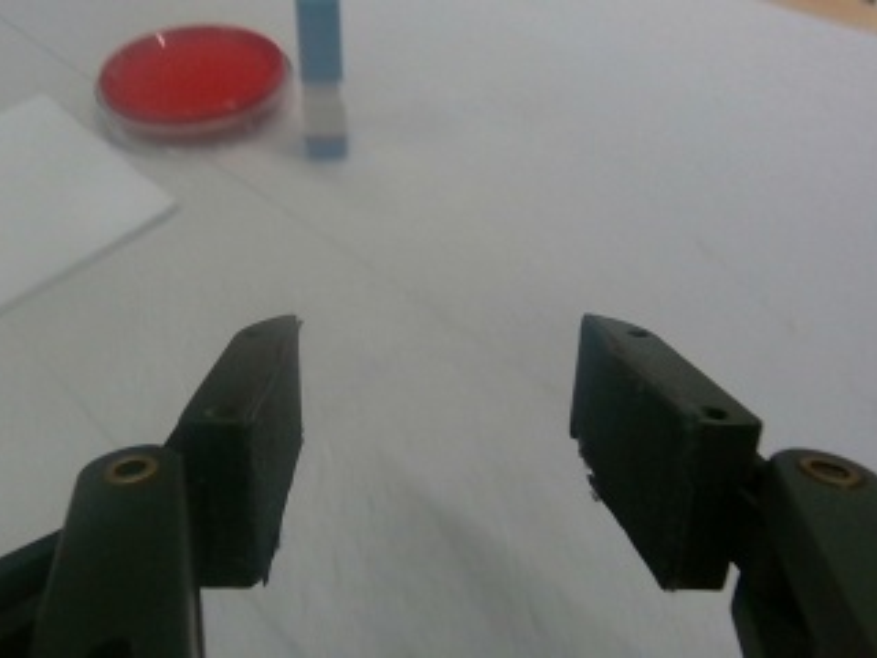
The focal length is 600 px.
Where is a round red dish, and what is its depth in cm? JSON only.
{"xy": [195, 75], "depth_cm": 24.7}
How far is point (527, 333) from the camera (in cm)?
17.8
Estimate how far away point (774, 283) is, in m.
0.194
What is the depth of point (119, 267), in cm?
19.4
